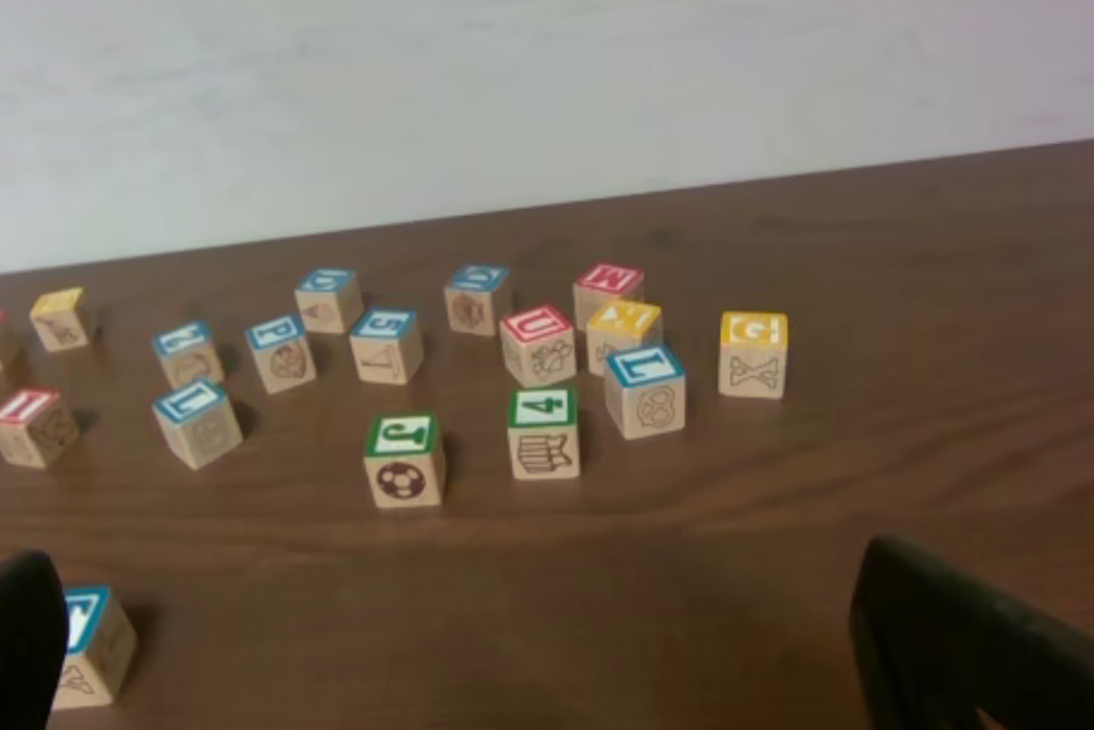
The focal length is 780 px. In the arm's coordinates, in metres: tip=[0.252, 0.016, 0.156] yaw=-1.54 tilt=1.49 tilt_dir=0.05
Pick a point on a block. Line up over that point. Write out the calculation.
Block: at (386, 336)
Spot straight below the gripper: below the picture
Error right in the picture ≈ -0.057 m
Error up in the picture ≈ 0.301 m
Picture right, in the arm's axes = (cos(yaw), sin(yaw)) = (cos(-1.54), sin(-1.54)) = (0.031, -1.000)
Picture up, in the arm's axes = (-sin(yaw), cos(yaw)) = (1.000, 0.031)
Move = error right × picture right + error up × picture up = -0.057 × (0.031, -1.000) + 0.301 × (1.000, 0.031) = (0.299, 0.066) m
Target = tip + move = (0.252, 0.016) + (0.299, 0.066) = (0.551, 0.082) m
Length of the move = √(0.299² + 0.066²) = 0.306 m
Lined up before the move (within 0.02 m)? 0.306 ≥ 0.02, so no
